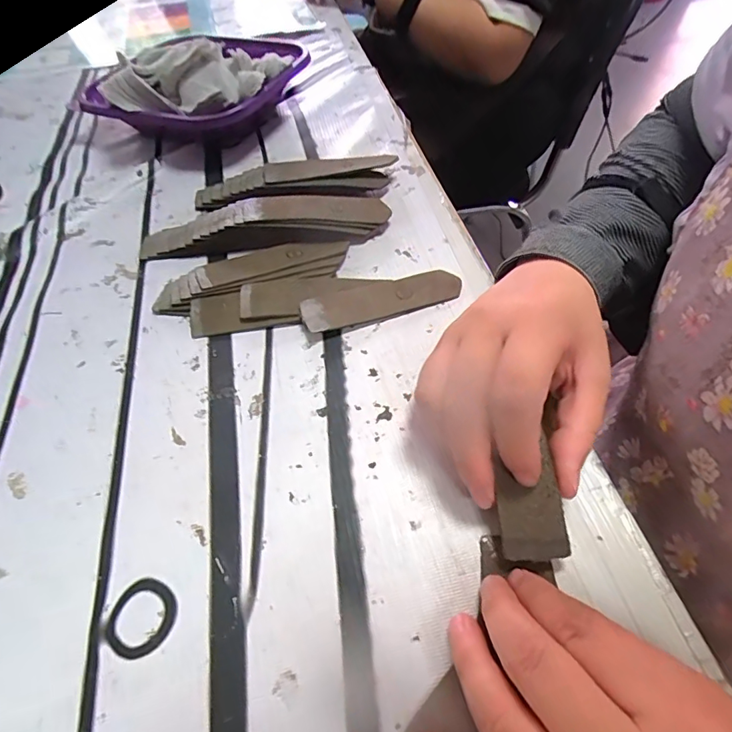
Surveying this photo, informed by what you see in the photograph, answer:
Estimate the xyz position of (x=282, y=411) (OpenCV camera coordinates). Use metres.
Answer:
(-0.047, 0.026, 0.276)

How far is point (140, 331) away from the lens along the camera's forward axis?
1.048 feet

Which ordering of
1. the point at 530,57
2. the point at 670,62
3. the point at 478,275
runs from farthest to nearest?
the point at 670,62, the point at 530,57, the point at 478,275

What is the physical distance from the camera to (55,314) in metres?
0.332

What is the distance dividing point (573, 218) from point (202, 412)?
243mm

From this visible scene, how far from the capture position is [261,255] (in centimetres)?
35.2

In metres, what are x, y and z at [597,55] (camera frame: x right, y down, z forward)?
(0.357, -0.481, 0.754)

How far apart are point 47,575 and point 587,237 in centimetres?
32.1

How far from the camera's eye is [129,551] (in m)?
0.227

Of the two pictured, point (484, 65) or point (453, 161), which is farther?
point (453, 161)

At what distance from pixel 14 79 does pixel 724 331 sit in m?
0.738

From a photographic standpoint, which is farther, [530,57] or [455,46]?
[530,57]

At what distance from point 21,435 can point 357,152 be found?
1.111 feet

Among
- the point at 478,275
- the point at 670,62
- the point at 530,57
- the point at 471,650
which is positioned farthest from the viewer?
the point at 670,62

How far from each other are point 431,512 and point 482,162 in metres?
0.659

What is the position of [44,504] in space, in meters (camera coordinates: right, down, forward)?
(-0.161, 0.069, 0.244)

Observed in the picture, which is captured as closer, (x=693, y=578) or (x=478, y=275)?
(x=693, y=578)

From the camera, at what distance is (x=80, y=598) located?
0.219 metres

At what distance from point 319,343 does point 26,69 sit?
1.852 feet

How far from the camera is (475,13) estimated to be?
0.599 m

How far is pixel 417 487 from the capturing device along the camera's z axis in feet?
0.797

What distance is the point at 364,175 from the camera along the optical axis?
0.386 m

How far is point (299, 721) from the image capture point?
18.5 centimetres
